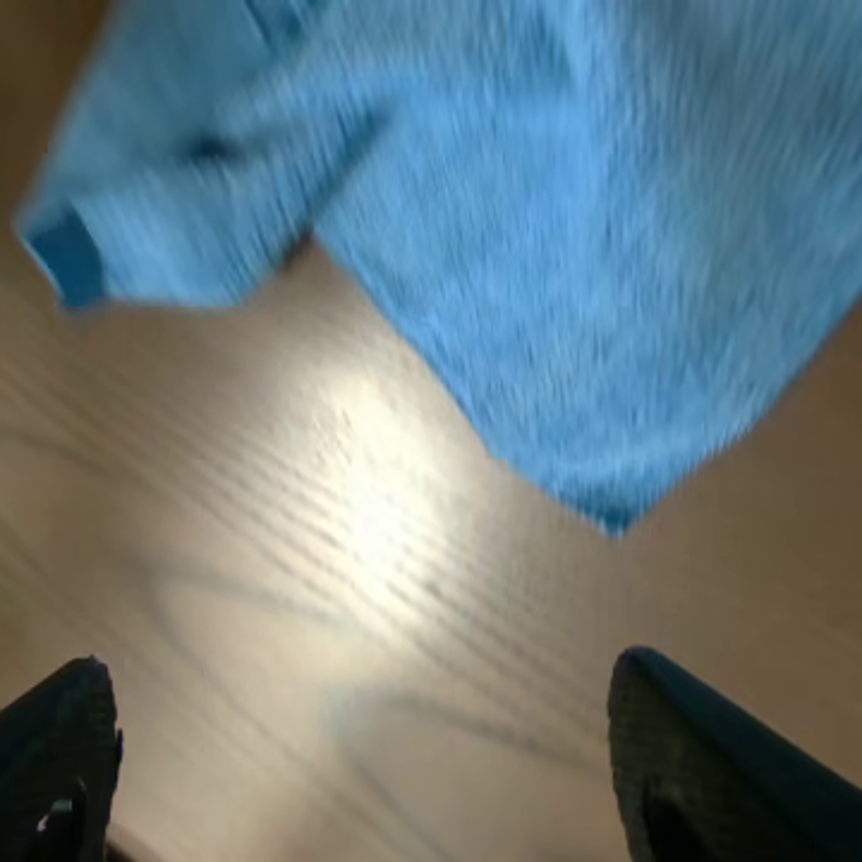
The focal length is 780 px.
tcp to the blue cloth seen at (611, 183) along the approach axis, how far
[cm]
12.3 cm in the pointing direction.
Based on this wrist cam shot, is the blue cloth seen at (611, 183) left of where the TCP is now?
No.
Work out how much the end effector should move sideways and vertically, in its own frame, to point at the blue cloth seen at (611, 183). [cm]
Shift 6.3 cm to the right and 4.7 cm up.
